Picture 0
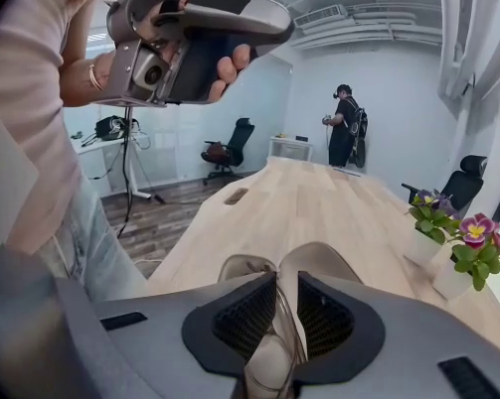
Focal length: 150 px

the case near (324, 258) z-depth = 168 mm
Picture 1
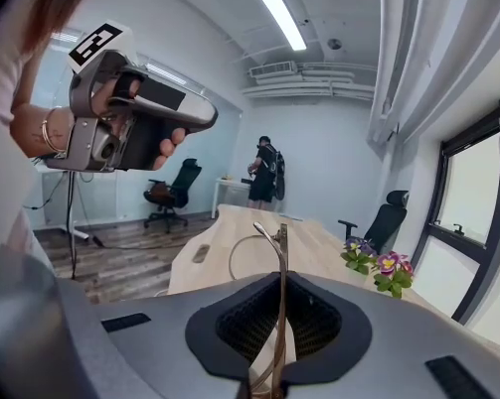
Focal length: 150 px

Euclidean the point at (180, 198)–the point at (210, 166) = 1108 mm
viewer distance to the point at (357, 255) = 308 mm
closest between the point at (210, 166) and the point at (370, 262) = the point at (370, 262)
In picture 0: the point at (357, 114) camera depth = 1535 mm
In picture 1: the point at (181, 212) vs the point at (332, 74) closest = the point at (332, 74)
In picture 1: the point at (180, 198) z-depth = 2190 mm
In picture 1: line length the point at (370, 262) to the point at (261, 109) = 3621 mm
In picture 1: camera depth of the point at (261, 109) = 3145 mm
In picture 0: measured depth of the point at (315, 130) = 2543 mm
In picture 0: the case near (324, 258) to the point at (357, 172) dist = 904 mm
